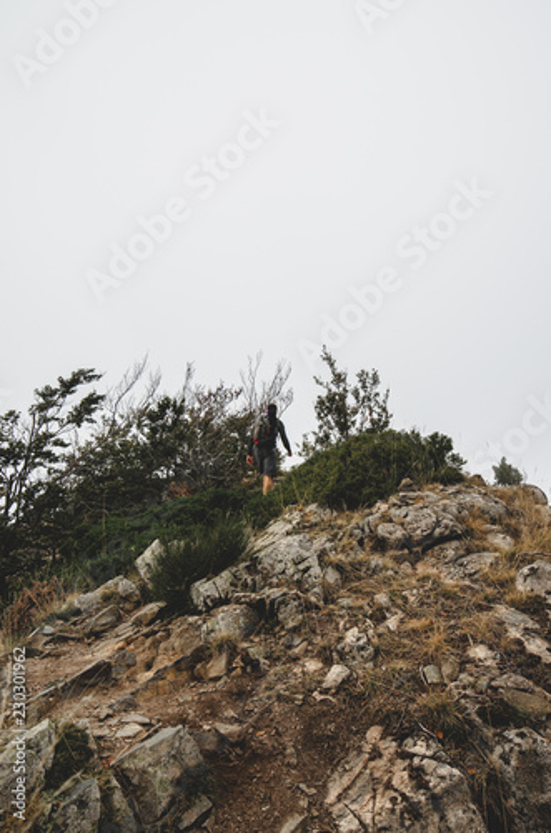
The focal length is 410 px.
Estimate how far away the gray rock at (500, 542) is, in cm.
502.0
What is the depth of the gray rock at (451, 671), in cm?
310.4
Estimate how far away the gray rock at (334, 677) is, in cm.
335.5
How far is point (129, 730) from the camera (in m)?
2.908
